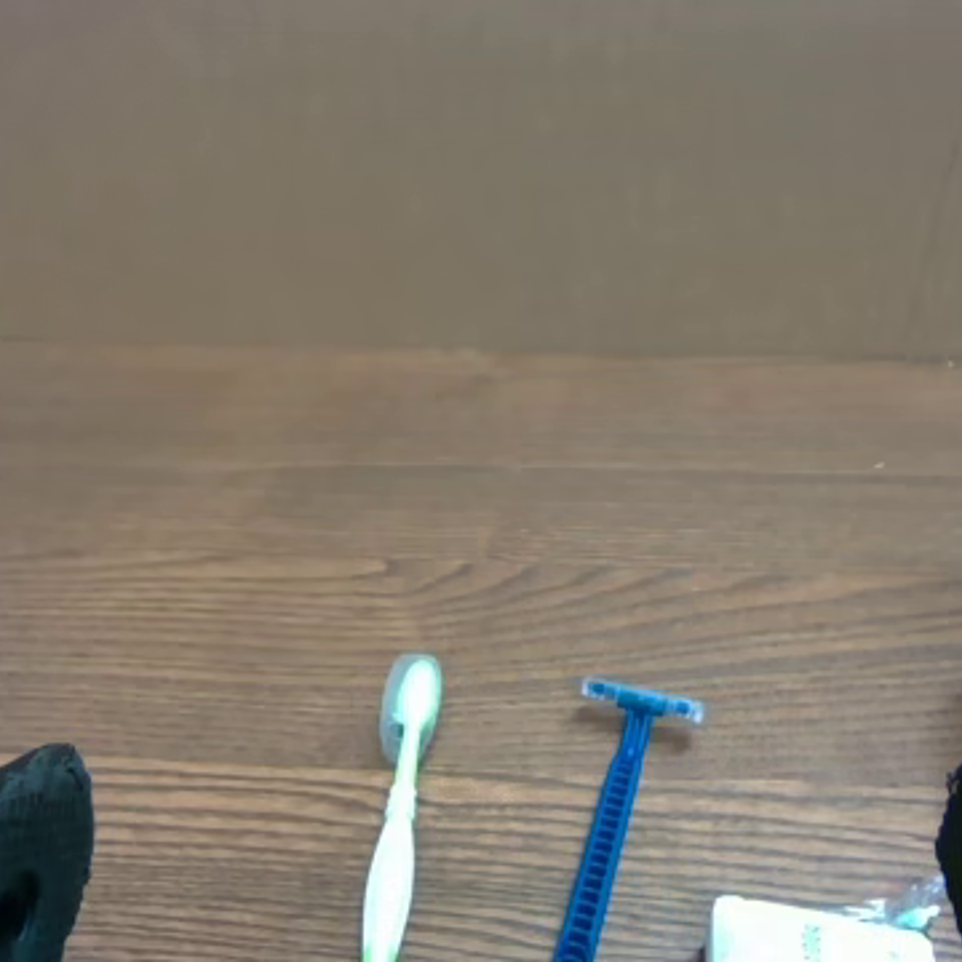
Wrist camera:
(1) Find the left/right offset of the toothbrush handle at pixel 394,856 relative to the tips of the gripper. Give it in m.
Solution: Left: 0.038 meters.
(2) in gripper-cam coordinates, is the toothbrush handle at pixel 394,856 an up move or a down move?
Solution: Down.
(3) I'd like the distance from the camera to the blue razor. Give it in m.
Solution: 0.308 meters.
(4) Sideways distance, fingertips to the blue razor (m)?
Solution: Right: 0.044 meters.
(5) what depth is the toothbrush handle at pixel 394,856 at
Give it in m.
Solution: 0.257 meters.
